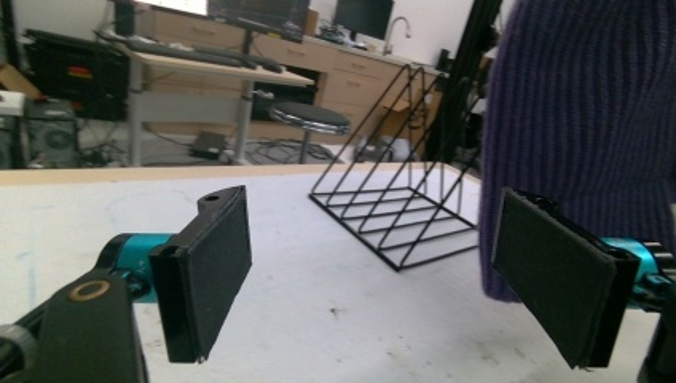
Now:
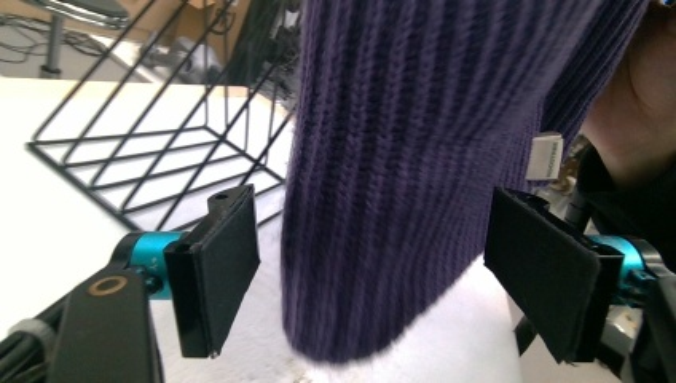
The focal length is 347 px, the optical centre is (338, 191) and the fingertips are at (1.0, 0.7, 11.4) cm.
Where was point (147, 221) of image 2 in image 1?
[373, 240]
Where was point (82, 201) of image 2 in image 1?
[337, 226]
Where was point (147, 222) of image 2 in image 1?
[373, 241]
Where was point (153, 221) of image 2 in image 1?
[376, 240]
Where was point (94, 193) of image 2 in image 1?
[343, 222]
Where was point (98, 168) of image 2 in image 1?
[343, 208]
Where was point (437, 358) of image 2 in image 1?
out of view
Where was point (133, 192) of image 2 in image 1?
[362, 223]
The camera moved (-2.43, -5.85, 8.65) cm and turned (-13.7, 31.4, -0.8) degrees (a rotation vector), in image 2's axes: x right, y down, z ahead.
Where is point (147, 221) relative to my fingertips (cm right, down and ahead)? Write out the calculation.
Match in image 1: (373, 240)
Lens distortion: small
With the camera's turn undone = (373, 240) rotated by (13.7, -31.4, 0.8) degrees = (171, 154)
Shift in y = 154 - 221 = -67 px
Pixels from centre = 154 - 191 = -37 px
Depth = (focal length × move down - pixels from centre × move ahead) / shift = (347 × (-5.85) - (-37) × 8.65) / (-67) = (-2029.95 - (-320.05)) / (-67) = -1709.9 / (-67) = 25.5 cm
Right of the camera = (x - centre x) × depth / focal length = (147 - 338) × 25.5 / 347 = -14.0 cm
Down from the camera = (y - centre y) × depth / focal length = (221 - 191) × 25.5 / 347 = 2.2 cm
Offset = (right, down, depth) - fingertips = (-14.0, 2.2, 25.5) - (1.0, 0.7, 11.4) = (-15.0, 1.5, 14.1) cm
Would closing now pinch that exact spot? no
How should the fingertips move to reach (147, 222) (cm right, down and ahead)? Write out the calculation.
Match in image 1: (373, 241)
Lens distortion: small
With the camera's turn undone = (373, 241) rotated by (13.7, -31.4, 0.8) degrees = (171, 155)
Shift in y = 155 - 222 = -67 px
Pixels from centre = 155 - 191 = -36 px
Depth = (focal length × move down - pixels from centre × move ahead) / shift = (347 × (-5.85) - (-36) × 8.65) / (-67) = (-2029.95 - (-311.4)) / (-67) = -1718.55 / (-67) = 25.6 cm
Right of the camera = (x - centre x) × depth / focal length = (147 - 338) × 25.6 / 347 = -14.1 cm
Down from the camera = (y - centre y) × depth / focal length = (222 - 191) × 25.6 / 347 = 2.3 cm
Offset = (right, down, depth) - fingertips = (-14.1, 2.3, 25.6) - (1.0, 0.7, 11.4) = (-15.1, 1.6, 14.2) cm
Would closing now pinch that exact spot? no
